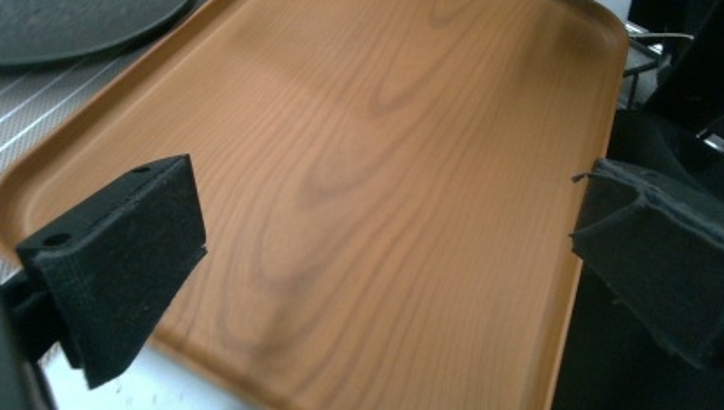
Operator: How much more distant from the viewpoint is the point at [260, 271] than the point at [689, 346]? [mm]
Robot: 121 mm
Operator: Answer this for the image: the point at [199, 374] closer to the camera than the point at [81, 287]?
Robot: no
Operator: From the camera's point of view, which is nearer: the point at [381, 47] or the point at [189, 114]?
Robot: the point at [189, 114]
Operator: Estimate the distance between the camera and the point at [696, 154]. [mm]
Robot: 285 mm
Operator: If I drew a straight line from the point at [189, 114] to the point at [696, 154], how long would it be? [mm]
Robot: 358 mm
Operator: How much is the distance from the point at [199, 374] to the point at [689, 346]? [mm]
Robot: 160 mm
